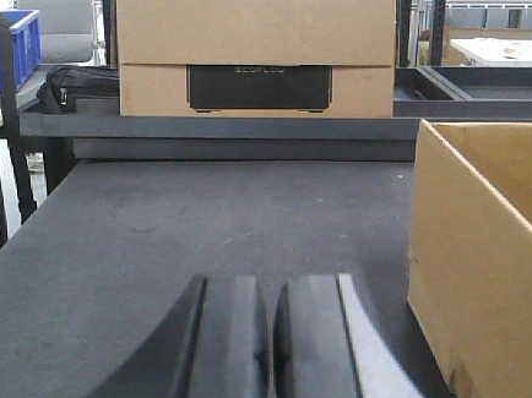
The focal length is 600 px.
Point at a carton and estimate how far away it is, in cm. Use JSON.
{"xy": [228, 50], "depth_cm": 98.2}
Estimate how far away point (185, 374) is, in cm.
7.6
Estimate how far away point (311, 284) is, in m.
0.096
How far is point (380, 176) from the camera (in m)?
0.973
